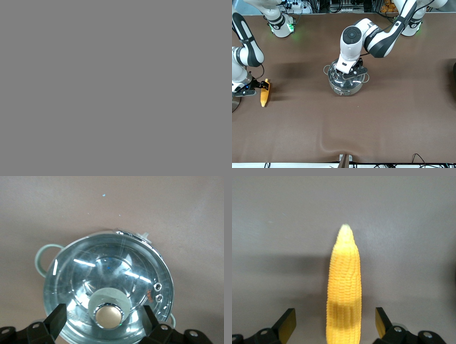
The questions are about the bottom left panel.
The lid knob @ x=108, y=315 sits 7.6 inches from the camera.
The true width of the lid knob @ x=108, y=315 is 1.5 inches.
